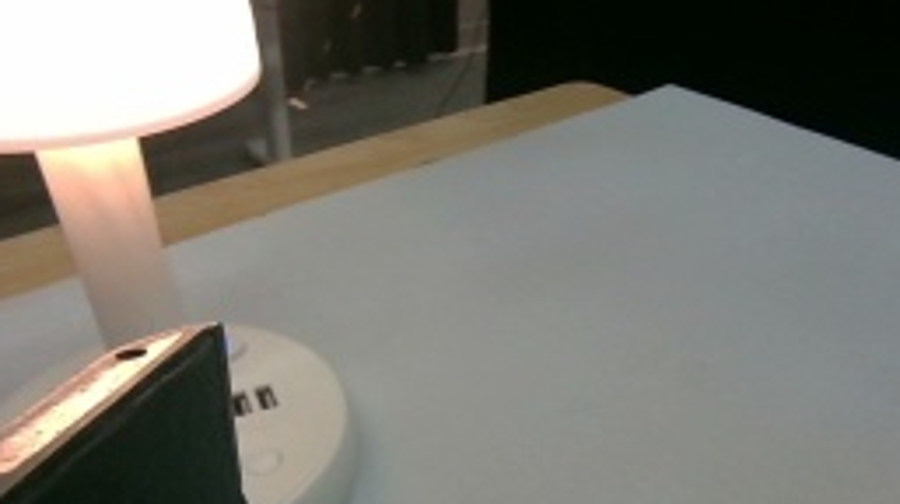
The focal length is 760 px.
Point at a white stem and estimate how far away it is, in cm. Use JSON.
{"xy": [96, 173], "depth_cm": 18.7}
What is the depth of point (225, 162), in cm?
190.0
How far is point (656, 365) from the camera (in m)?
0.341
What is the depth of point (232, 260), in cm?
38.5
